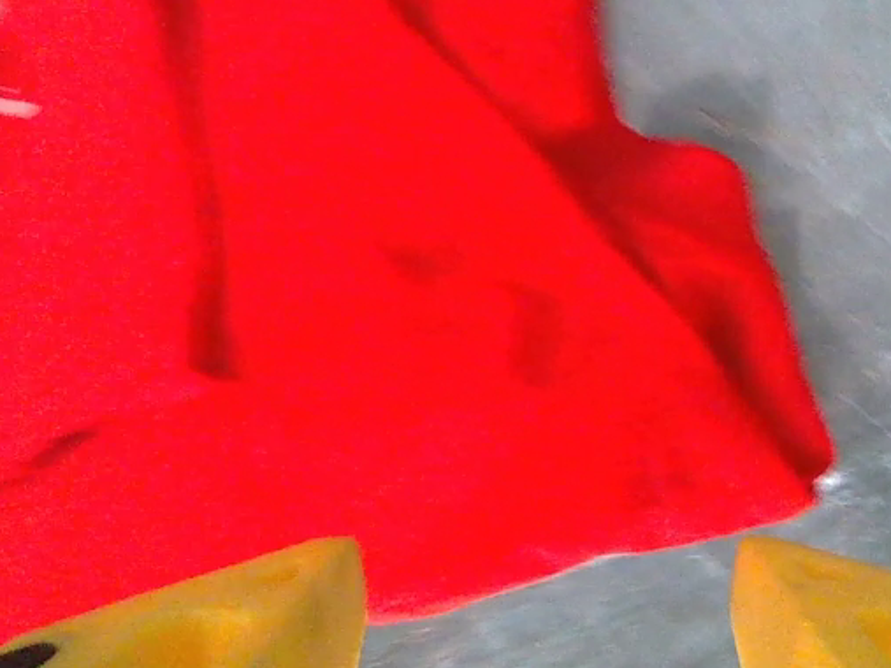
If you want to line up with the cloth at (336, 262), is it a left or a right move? Left.
